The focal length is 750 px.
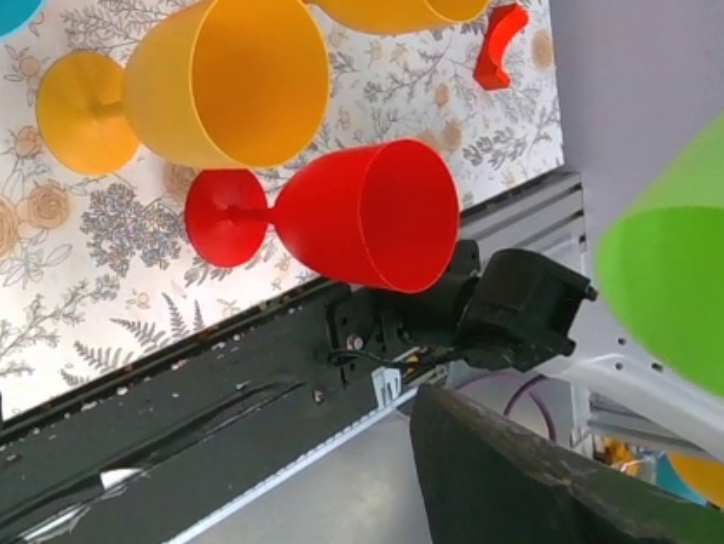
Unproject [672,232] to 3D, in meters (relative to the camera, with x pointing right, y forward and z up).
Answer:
(0.078, 0.212, 0.010)

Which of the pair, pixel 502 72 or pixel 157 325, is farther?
pixel 502 72

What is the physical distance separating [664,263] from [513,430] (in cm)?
12.4

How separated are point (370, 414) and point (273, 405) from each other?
115mm

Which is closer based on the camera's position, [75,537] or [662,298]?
[662,298]

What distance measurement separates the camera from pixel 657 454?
3.193 ft

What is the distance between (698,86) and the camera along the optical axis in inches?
31.45

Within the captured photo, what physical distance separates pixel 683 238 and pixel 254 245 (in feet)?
1.223

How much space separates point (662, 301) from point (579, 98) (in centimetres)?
68.4

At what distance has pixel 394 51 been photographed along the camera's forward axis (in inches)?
25.85

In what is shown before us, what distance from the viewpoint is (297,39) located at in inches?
14.43

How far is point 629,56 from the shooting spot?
2.720 feet

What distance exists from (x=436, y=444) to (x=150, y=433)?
1.300 feet

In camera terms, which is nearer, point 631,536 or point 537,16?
point 631,536

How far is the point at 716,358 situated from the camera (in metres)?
0.237

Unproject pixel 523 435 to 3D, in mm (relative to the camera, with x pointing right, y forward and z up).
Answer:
(23, 115, -24)

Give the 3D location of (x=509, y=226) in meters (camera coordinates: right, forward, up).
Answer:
(0.144, 0.802, 0.045)

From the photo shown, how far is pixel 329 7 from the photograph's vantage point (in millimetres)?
473

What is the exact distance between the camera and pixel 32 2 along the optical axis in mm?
259

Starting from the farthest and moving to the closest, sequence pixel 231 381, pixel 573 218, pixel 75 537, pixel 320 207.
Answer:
1. pixel 573 218
2. pixel 231 381
3. pixel 75 537
4. pixel 320 207

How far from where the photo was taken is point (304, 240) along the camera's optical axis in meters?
0.436

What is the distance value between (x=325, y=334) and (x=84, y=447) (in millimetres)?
224

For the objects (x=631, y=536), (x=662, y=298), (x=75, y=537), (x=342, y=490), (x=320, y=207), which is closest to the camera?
(x=631, y=536)
